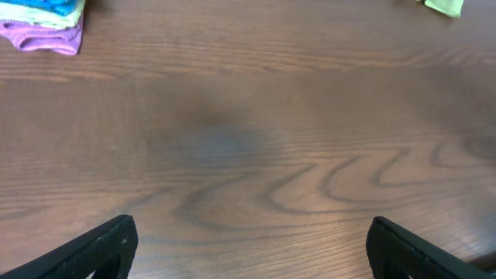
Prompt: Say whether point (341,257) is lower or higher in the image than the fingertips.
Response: Lower.

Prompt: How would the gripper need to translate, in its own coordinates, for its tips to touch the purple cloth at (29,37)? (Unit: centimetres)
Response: Left: 30.9 cm, then up: 4.7 cm, then forward: 30.4 cm.

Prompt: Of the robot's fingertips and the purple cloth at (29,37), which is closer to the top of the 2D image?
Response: The purple cloth at (29,37).

